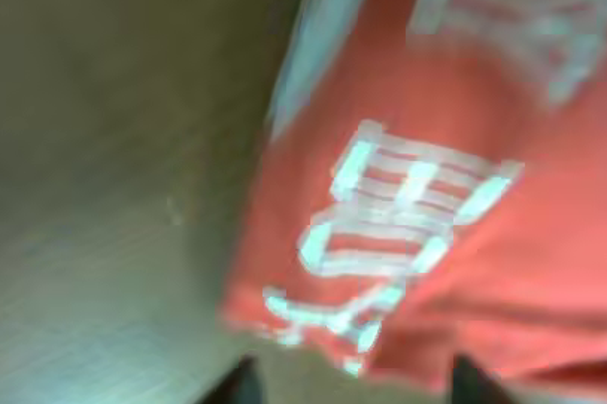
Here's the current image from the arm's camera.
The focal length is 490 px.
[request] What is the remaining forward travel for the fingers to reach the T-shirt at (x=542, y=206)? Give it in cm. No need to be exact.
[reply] 5 centimeters
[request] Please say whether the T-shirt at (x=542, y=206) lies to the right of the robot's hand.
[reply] yes
